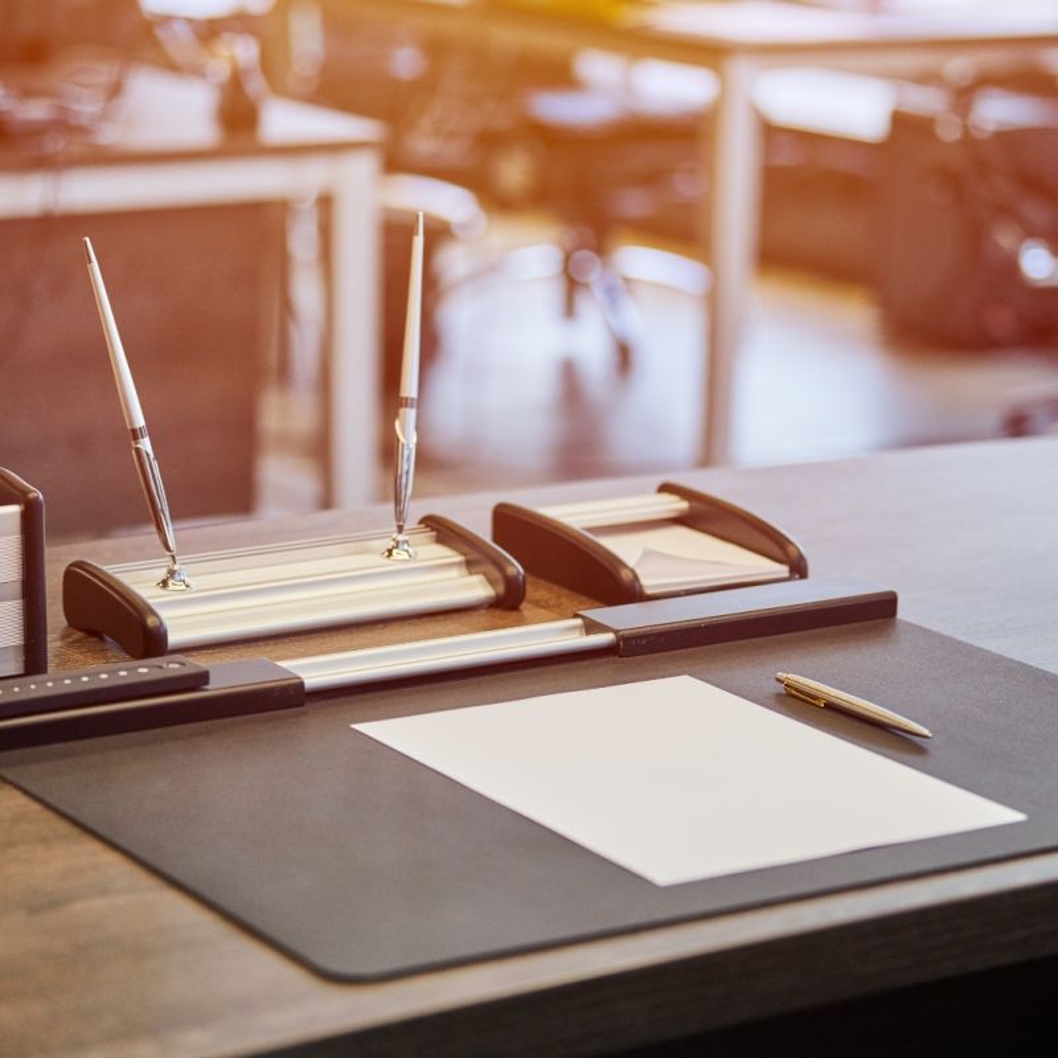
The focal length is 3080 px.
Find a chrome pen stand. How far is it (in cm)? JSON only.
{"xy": [288, 590], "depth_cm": 178.3}
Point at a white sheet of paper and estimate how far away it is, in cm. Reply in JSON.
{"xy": [681, 776], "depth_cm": 157.3}
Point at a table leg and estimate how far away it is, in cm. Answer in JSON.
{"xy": [729, 246], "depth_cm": 451.7}
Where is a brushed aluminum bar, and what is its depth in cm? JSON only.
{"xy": [325, 611], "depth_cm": 177.6}
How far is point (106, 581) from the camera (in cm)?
174.2
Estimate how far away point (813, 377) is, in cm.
584.1
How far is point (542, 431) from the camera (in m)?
5.29
